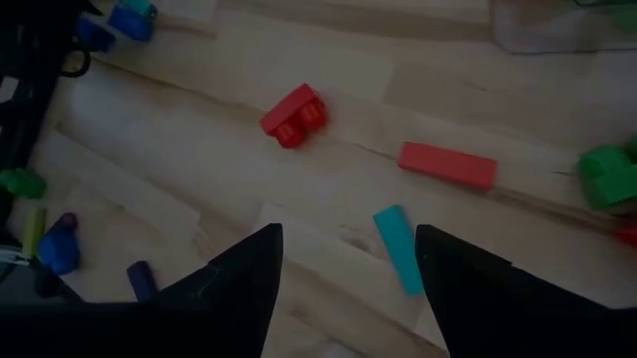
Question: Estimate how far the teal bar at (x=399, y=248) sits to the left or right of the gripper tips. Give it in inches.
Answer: About 2.2 in to the right.

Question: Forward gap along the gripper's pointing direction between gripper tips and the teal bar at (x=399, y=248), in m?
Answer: 0.147 m more.

